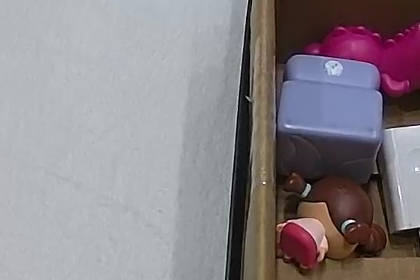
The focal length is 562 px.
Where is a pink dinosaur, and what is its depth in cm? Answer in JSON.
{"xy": [386, 47], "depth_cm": 24.3}
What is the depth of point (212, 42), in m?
0.296
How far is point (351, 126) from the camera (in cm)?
20.9
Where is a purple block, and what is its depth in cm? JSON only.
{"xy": [330, 118], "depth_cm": 21.0}
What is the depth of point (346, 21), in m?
0.250
